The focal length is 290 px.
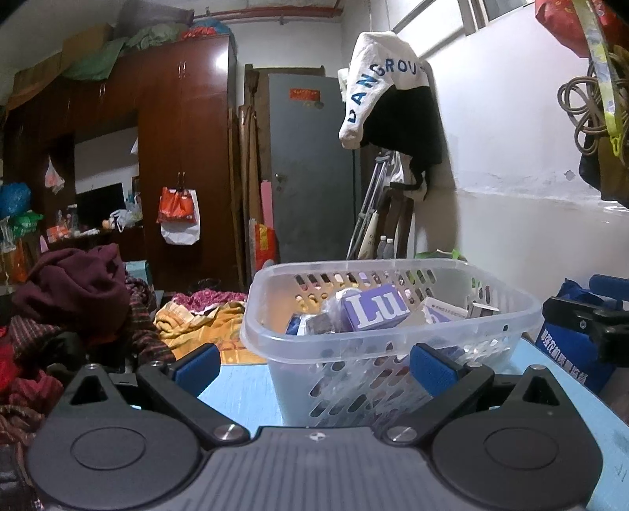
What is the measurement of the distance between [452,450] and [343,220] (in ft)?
9.035

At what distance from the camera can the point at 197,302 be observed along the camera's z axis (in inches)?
45.96

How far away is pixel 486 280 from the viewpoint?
0.327 metres

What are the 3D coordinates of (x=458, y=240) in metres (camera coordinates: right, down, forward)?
(0.631, -0.169, 1.163)

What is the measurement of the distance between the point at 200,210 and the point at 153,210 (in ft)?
1.387

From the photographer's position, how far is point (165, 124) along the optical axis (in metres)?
1.905

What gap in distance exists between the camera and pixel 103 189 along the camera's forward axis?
219.8 cm

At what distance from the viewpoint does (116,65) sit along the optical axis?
5.240 ft

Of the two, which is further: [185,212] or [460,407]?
[185,212]

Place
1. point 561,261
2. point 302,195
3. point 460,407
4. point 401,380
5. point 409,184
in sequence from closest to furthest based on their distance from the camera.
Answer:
1. point 460,407
2. point 401,380
3. point 561,261
4. point 409,184
5. point 302,195

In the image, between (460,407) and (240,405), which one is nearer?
(460,407)

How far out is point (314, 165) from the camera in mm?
2532

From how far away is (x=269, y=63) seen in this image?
2.314m

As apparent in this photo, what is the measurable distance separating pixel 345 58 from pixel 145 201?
2293mm

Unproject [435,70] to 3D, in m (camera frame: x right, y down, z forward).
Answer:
(0.585, -1.002, 1.052)

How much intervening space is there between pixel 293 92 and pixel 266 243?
1.429 metres

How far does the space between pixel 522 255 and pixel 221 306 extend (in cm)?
112.6

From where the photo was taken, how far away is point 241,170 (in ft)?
7.893

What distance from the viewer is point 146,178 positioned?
202.2cm

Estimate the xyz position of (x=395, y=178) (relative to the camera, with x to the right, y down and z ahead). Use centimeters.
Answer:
(41.1, -51.2, 138.1)

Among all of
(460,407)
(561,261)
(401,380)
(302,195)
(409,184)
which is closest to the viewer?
(460,407)

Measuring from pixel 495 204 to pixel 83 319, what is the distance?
55.01 inches

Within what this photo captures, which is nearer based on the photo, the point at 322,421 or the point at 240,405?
the point at 322,421
